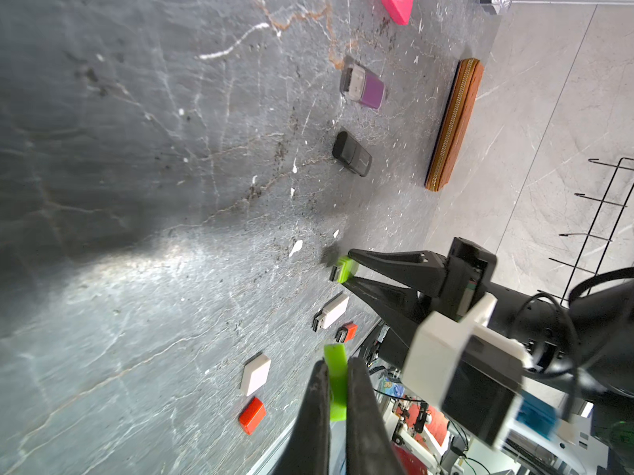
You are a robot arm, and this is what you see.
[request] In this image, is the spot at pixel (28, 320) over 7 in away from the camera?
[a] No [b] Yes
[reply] a
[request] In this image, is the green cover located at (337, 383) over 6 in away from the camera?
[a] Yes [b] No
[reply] b
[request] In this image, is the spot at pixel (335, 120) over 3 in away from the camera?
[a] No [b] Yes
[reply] b
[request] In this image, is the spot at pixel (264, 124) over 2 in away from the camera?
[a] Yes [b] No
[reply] a
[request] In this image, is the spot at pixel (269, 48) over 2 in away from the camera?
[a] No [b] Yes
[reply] b
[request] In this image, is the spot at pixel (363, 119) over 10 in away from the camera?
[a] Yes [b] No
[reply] b
